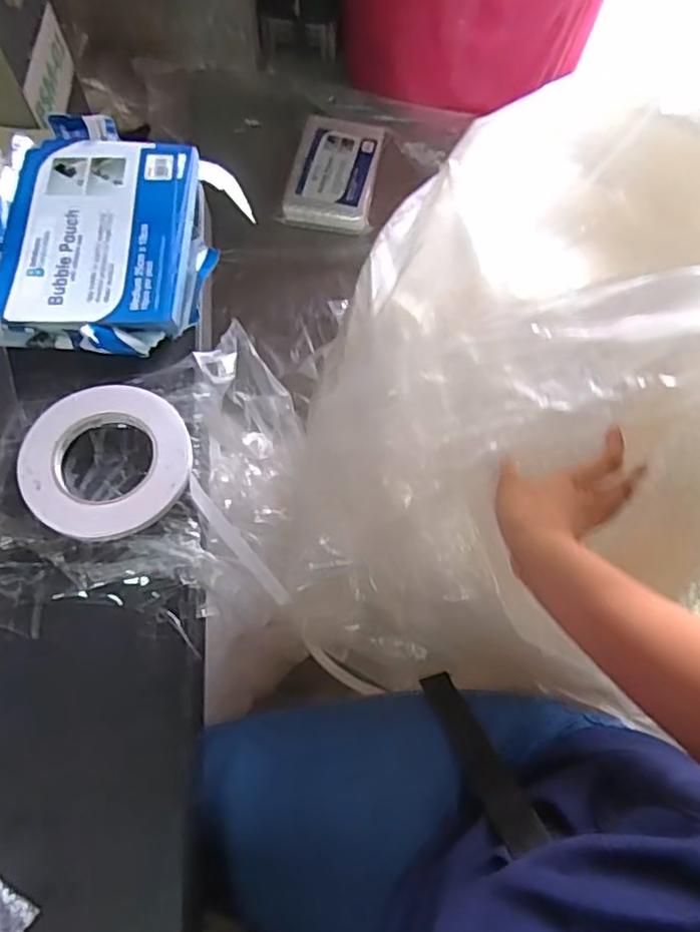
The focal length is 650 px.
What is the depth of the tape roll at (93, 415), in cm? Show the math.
Edges: (16, 463), (192, 463)
Physical span ~ 14.1 cm
Apparent span = 192 - 16 = 176 px
Depth = focal length * physical span / apparent span = 650 * 14.1 / 176 = 52.1 cm
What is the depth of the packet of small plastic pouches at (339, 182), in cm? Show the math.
Edges: (342, 120), (323, 229)
Physical span ~ 26.3 cm
Apparent span = sqrt((342 - 323)**2 + (229 - 120)**2) = 111 px
Depth = focal length * physical span / apparent span = 650 * 26.3 / 111 = 154.0 cm
